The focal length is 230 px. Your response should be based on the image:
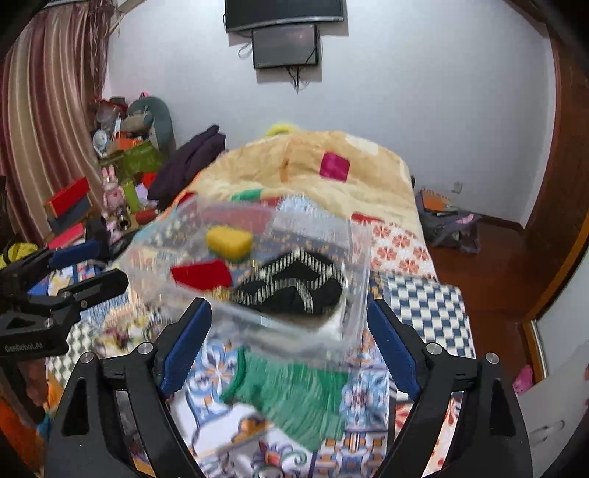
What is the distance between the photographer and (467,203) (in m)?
1.33

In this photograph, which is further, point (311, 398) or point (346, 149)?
point (346, 149)

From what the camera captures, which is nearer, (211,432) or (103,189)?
(211,432)

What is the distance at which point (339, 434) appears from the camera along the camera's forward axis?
0.14 m

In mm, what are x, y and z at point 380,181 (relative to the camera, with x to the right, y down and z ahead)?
(279, -188, 628)

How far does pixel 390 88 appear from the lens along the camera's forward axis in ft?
3.41

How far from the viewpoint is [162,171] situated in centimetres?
79.6

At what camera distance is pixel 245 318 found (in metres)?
0.17

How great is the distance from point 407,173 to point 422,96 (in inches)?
33.97

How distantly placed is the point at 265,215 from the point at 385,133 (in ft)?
4.35

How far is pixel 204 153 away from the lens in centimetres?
82.0

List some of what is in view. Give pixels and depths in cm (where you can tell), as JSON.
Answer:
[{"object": "clear plastic box", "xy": [353, 324]}, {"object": "yellow blanket", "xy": [331, 173], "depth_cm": 63.6}, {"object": "yellow sponge", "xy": [229, 239], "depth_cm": 30.8}, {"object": "green knitted cloth", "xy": [295, 397], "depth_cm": 15.9}]

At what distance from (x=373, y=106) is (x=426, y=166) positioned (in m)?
0.55

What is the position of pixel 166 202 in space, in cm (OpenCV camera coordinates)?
(-47.4, -16.5, 79.3)

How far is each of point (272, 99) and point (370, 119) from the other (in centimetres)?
63.7

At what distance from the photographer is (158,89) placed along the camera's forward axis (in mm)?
1283

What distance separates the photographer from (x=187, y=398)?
167 mm

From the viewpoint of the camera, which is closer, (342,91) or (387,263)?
(387,263)
